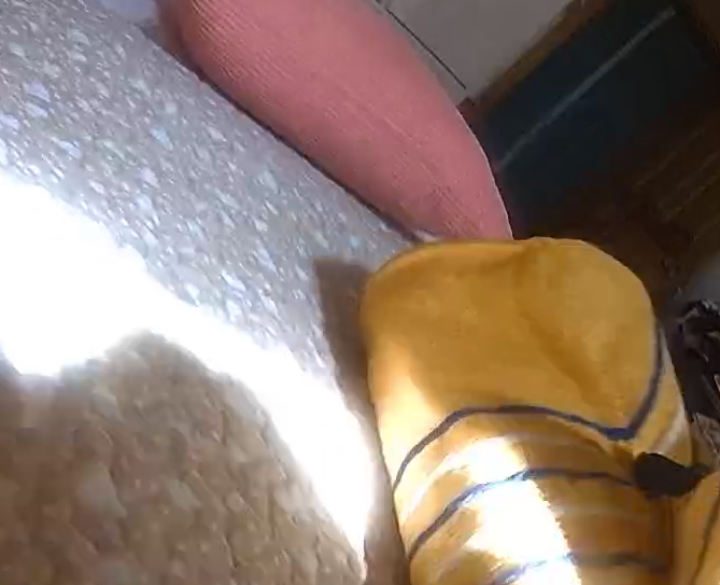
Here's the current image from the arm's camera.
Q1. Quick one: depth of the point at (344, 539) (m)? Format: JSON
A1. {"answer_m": 0.264}

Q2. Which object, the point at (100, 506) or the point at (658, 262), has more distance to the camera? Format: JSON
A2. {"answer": "point at (658, 262)"}

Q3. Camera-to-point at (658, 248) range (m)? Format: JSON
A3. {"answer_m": 2.824}

